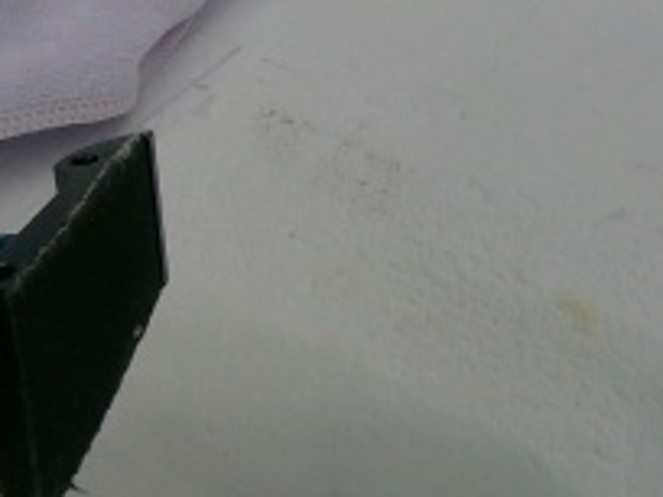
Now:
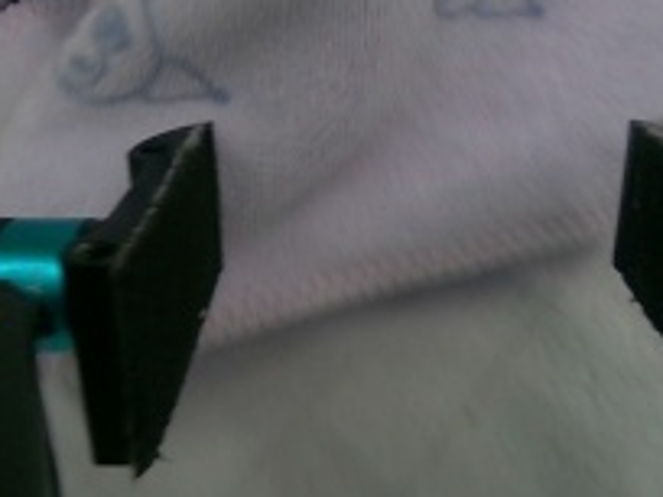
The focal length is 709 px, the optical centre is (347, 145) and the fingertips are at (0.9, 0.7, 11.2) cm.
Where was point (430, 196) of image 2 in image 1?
out of view
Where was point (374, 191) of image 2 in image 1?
out of view
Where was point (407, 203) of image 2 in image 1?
out of view
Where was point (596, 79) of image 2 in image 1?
[90, 26]
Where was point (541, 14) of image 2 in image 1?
out of view
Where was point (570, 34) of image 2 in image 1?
[73, 1]
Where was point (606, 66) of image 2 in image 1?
[97, 20]
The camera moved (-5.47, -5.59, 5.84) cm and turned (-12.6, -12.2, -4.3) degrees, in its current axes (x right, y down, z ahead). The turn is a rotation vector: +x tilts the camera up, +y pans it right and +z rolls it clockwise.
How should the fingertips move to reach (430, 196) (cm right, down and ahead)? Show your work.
Same point in image 1: out of view, so can't triangulate
Estimated depth ≈ 10.1 cm
Right of the camera = (x - centre x) × depth / focal length = (430 - 347) × 10.1 / 709 = 1.2 cm
Down from the camera = (y - centre y) × depth / focal length = (196 - 145) × 10.1 / 709 = 0.7 cm
Offset = (right, down, depth) - fingertips = (1.2, 0.7, 10.1) - (0.9, 0.7, 11.2) = (0.3, 0.0, -1.1) cm
Between the fingers? yes
